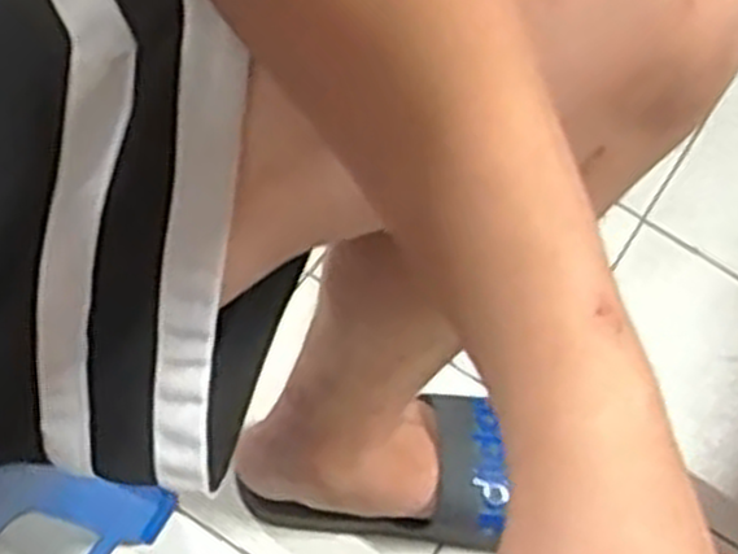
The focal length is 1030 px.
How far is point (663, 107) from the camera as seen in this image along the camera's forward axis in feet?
1.18

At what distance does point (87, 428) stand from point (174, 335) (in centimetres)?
5.1

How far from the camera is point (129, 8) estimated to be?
1.164 ft

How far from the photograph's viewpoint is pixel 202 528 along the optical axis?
743 millimetres

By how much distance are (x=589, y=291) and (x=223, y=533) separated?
1.845ft

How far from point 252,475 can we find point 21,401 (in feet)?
1.02

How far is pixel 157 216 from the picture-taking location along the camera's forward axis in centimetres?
37.6

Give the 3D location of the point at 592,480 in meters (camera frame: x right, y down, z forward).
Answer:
(0.048, 0.044, 0.217)

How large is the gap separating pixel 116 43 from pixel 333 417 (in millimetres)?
305

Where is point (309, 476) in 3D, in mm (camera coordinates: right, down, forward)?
(-36, 126, 656)

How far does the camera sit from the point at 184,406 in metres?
0.42

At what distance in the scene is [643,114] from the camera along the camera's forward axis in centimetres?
36.5

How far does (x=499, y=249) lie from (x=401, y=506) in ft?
1.56

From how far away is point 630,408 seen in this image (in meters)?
0.22

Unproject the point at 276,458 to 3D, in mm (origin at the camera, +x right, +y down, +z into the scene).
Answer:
(-58, 117, 669)

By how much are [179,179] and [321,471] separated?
32.3cm

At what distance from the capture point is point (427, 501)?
2.240 ft

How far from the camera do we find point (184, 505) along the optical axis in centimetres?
74.8
